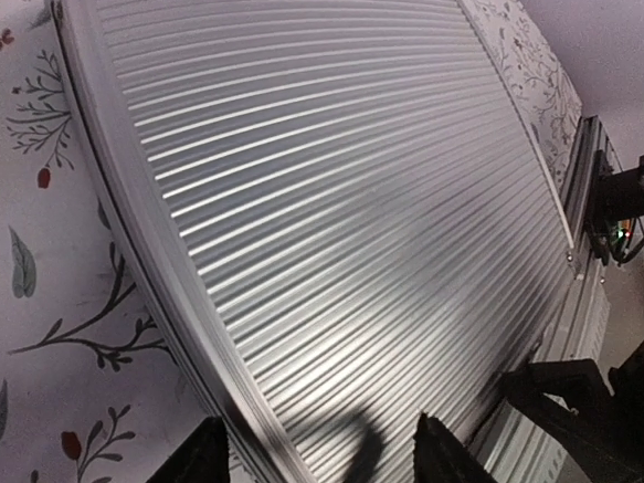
**Do you think the point at column 358, row 25 or the point at column 197, row 111 is closer to the camera?**
Looks like the point at column 197, row 111.

**The point at column 566, row 102 vs the point at column 25, row 339: is the first one nearer the camera?**
No.

**distance the point at column 25, row 339 and the point at column 358, row 25**
Roughly 17.0 cm in a straight line.

**What's nearer the camera in this picture, the point at column 223, row 473 or the point at column 51, row 255?**
That would be the point at column 223, row 473.

**Using depth, how far is the point at column 51, row 255 from the point at column 197, row 111?**
Estimated: 8.0 cm.

**Guess how far the point at column 370, row 275 is from the lens.**
Looks like 10.9 cm.

**Estimate the true distance between the point at column 566, row 102 and the point at column 370, row 275.**
About 48.8 cm, straight-line.

